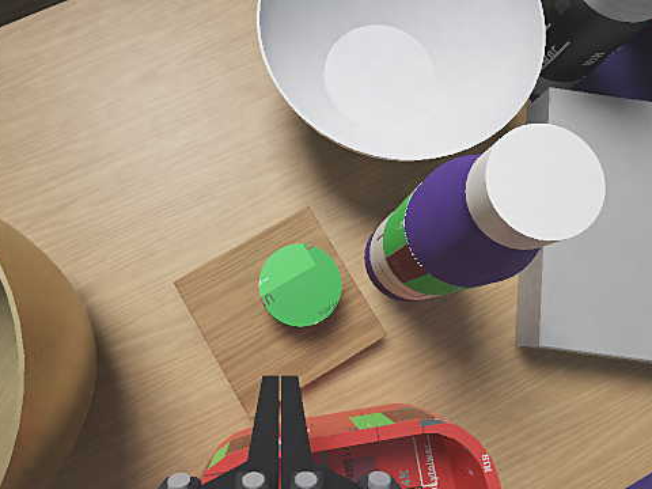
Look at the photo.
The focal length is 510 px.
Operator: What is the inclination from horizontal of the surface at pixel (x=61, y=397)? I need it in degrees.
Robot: roughly 87 degrees
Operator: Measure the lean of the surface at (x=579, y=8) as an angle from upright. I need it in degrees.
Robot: roughly 0 degrees
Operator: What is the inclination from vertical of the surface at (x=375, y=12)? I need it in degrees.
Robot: roughly 44 degrees
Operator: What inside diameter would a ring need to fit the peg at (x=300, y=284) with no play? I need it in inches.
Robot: roughly 1.4 in
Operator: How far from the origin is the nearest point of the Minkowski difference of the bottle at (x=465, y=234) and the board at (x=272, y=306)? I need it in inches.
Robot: roughly 0.4 in
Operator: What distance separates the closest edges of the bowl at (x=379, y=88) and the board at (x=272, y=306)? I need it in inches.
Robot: roughly 1.4 in
